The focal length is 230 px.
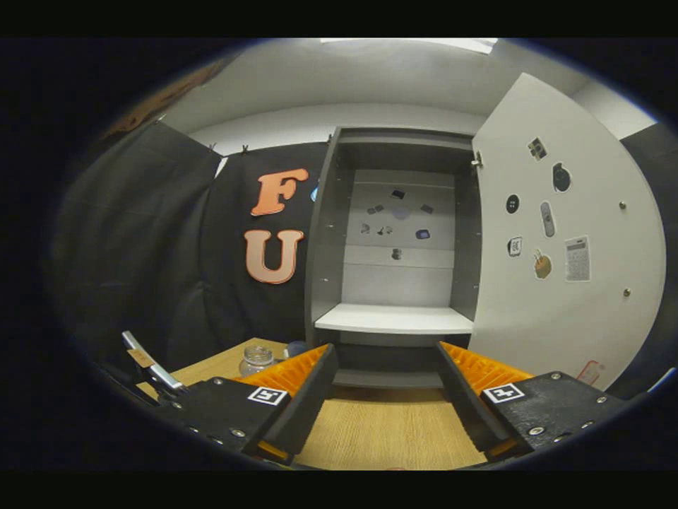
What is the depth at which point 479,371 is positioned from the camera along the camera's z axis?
7.8cm

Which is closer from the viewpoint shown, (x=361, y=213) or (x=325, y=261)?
(x=325, y=261)

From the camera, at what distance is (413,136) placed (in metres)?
0.29

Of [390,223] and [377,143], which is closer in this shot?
[377,143]

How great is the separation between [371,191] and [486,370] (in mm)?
449

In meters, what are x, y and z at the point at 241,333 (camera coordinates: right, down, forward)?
(-0.405, 0.344, 0.789)

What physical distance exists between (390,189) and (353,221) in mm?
116

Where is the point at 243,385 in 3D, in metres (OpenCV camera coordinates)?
(-0.042, 0.058, 0.070)

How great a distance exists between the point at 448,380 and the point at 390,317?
0.824 feet

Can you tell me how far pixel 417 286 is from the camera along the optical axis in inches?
16.97

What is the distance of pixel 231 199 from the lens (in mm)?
792

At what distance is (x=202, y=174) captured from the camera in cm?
75.7

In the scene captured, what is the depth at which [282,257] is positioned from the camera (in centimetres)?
73.7

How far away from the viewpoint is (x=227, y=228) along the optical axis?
2.583ft

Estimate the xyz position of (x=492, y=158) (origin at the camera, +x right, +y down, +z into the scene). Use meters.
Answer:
(0.173, -0.134, 0.196)

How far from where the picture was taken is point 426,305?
0.42 metres

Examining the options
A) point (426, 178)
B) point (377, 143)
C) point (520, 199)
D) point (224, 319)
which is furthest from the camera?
point (224, 319)

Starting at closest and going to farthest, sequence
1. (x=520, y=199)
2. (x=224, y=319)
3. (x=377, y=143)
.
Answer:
(x=520, y=199), (x=377, y=143), (x=224, y=319)

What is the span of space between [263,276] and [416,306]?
1.736ft

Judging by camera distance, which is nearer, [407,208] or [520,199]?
[520,199]

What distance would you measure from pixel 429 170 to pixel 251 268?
659 mm

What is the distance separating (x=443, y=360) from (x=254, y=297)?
0.76m

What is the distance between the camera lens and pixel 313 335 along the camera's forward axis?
0.30 meters
